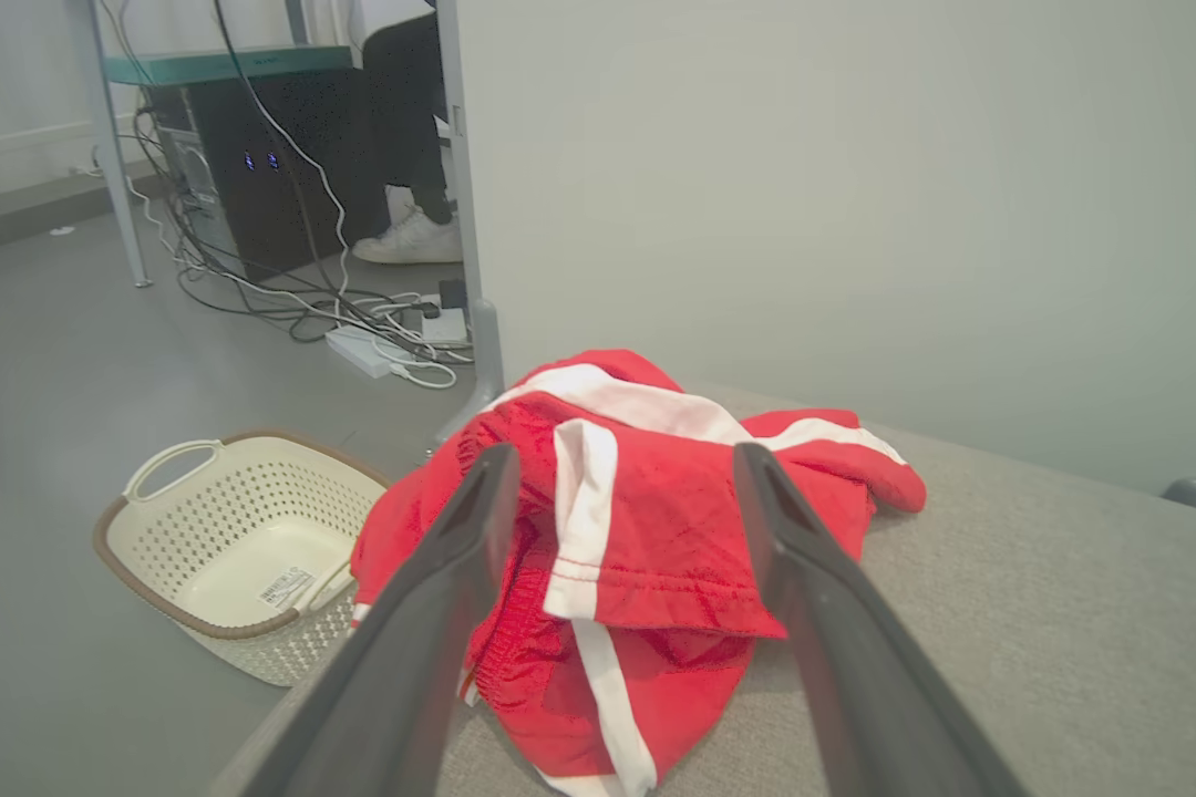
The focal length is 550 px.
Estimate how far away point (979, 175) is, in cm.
53.8
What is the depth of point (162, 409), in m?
0.910
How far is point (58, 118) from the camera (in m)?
1.509
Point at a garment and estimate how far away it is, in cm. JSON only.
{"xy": [646, 552], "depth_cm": 18.0}
